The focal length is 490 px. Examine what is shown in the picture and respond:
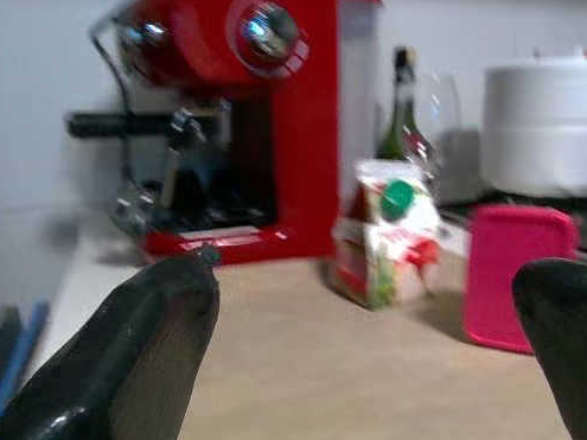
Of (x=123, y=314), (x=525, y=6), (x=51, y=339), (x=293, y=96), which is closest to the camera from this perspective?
(x=123, y=314)

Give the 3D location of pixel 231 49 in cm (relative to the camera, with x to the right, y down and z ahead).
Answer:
(-5.6, -15.4, 44.3)

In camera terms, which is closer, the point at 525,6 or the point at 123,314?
the point at 123,314

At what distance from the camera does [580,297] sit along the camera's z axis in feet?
0.247

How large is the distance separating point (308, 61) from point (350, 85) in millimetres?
54

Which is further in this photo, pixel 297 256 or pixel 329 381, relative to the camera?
pixel 297 256

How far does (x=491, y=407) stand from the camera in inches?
9.83

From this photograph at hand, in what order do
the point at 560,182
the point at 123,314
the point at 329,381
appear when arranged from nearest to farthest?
the point at 123,314 < the point at 329,381 < the point at 560,182

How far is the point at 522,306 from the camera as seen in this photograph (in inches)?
3.72

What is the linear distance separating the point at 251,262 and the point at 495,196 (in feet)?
1.278

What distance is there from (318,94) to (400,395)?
31.0 centimetres

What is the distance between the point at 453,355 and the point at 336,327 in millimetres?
87

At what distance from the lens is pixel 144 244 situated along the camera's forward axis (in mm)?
508

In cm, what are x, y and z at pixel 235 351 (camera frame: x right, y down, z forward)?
(-3.9, 8.8, 32.4)

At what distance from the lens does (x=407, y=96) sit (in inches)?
25.99

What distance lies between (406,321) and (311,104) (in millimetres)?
235

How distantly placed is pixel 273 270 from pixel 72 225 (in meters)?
0.316

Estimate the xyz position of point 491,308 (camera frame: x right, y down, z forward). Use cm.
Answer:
(13.0, 5.9, 30.9)

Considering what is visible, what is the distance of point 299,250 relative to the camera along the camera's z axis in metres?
0.500

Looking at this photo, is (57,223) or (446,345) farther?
(57,223)

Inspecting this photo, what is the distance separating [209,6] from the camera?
1.414 feet

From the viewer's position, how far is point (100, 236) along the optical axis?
64.1cm

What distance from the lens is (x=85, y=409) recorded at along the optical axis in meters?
0.058
